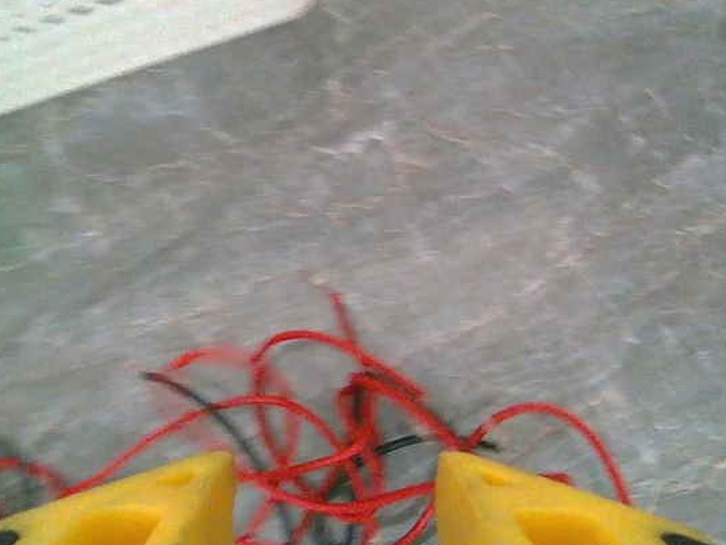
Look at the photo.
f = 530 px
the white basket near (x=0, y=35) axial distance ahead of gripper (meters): 0.131
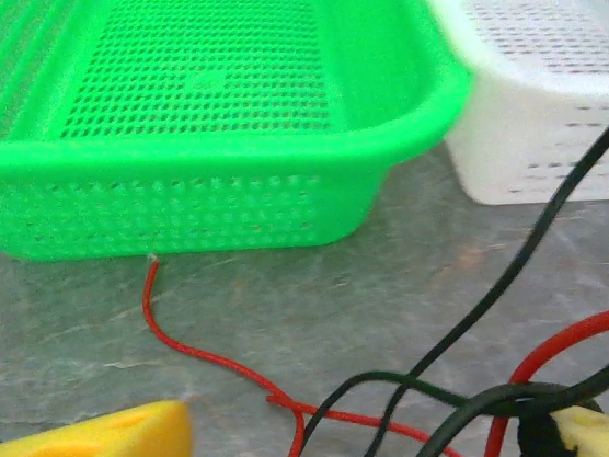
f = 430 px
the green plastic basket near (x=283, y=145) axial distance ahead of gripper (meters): 0.067
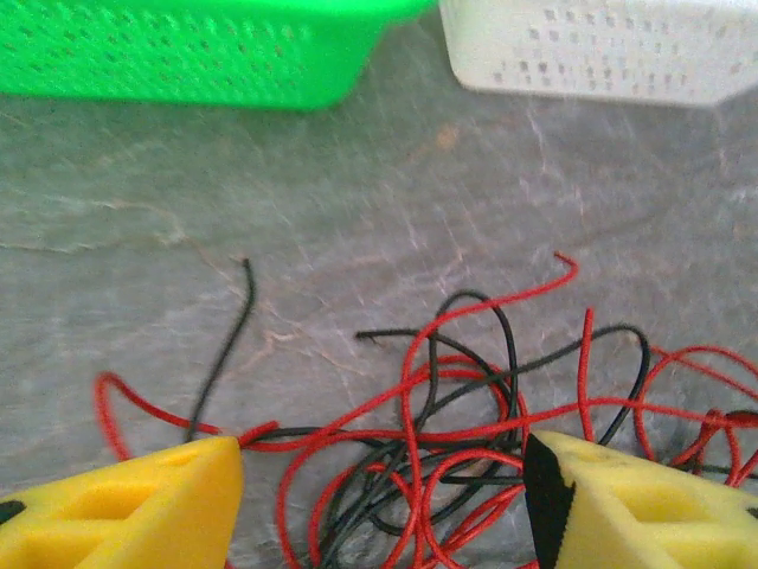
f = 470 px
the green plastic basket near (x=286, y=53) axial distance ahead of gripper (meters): 0.150
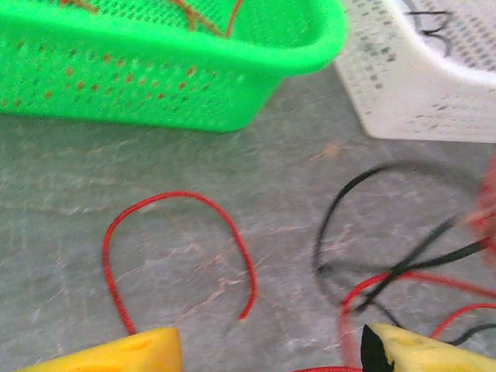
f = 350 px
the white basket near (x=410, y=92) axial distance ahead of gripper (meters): 0.200
